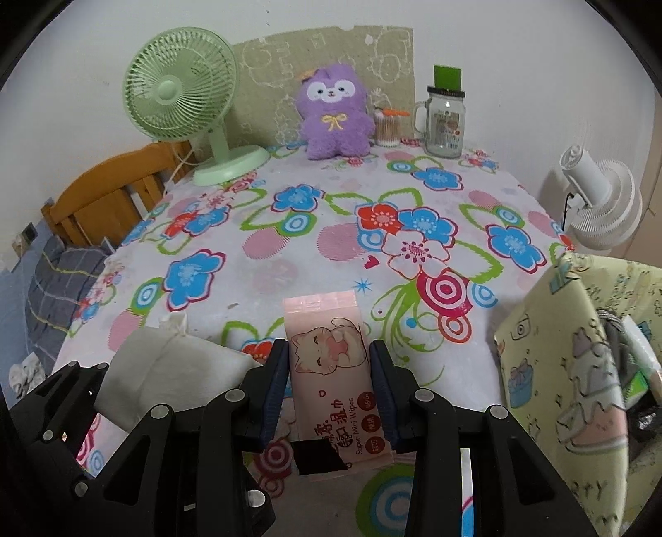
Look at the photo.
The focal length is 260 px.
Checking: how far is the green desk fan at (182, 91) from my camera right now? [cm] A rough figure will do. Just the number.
25
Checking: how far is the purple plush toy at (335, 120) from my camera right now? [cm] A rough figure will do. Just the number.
39
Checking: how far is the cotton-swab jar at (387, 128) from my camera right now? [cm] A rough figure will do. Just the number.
43
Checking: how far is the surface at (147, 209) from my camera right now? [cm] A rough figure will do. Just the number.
63
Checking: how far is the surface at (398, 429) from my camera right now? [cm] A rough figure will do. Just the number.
7
